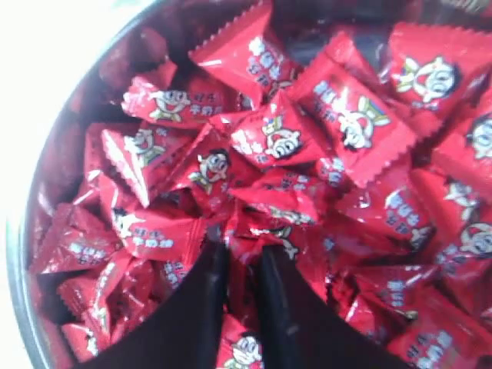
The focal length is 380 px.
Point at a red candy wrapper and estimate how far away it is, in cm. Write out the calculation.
Pixel: (370, 137)
Opposite edges: (301, 75), (390, 163)
Size in pixels = √((390 - 301)² + (163 - 75)²) = 125 px
Real size ≈ 3.9 cm
Distance from the camera = focal length · real size / size in pixels = 380 · 3.9 / 125 = 11.9 cm
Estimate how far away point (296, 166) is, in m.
0.128
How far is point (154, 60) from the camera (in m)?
0.130
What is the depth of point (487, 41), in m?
0.103
